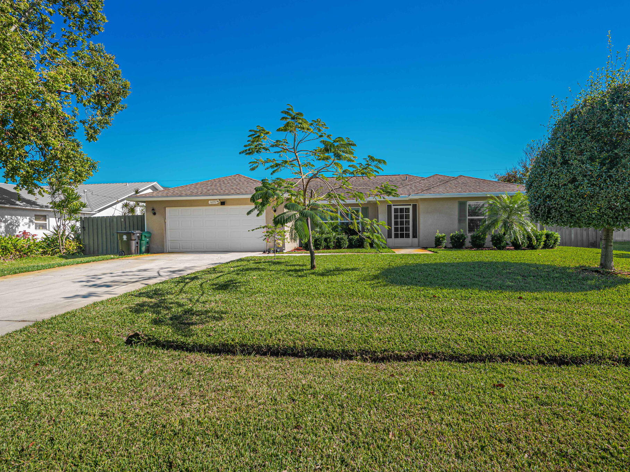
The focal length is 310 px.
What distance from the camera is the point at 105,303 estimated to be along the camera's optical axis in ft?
17.1

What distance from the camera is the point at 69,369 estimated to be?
3.08 meters

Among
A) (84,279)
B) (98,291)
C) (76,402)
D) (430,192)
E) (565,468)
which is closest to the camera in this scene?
(565,468)

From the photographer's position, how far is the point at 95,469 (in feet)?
6.07

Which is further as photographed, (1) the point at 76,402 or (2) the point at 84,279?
(2) the point at 84,279

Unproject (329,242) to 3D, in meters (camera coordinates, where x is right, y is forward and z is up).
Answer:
(0.66, 13.61, -0.30)

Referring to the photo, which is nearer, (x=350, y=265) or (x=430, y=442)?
(x=430, y=442)

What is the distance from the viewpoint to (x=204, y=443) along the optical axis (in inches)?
80.6

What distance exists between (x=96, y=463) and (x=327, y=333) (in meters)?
2.36

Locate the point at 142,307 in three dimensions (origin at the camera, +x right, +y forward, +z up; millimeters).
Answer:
(-2665, 4912, -1115)

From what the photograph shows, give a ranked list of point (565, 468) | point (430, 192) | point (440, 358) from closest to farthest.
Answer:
point (565, 468), point (440, 358), point (430, 192)

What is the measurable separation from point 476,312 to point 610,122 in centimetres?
544

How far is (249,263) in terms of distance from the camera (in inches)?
358

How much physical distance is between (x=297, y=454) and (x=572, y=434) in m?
1.81

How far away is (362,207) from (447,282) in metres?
9.51

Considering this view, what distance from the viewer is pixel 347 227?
580 inches

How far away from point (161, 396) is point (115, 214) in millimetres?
23487

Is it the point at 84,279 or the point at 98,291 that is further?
the point at 84,279

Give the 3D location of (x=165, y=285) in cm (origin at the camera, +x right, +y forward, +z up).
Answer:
(-309, 657, -102)

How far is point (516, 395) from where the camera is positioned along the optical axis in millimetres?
2493

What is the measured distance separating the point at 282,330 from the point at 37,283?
6.76m

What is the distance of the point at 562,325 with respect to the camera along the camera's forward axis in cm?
387

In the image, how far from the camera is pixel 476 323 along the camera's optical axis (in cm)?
394
